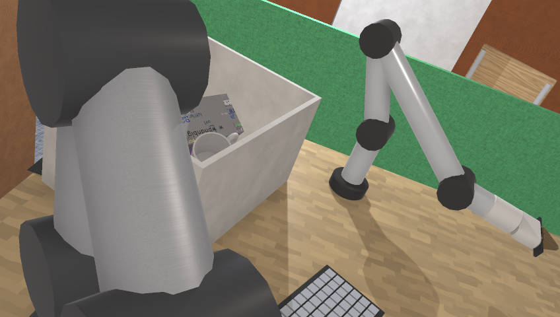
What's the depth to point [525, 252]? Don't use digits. one hundred eleven centimetres
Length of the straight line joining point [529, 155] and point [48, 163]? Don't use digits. one hundred thirty-four centimetres
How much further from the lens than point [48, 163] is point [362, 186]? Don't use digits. twenty-nine centimetres
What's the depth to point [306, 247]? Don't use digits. eighty-six centimetres
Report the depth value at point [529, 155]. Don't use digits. one hundred thirty-nine centimetres
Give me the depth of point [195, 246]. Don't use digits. thirty-one centimetres
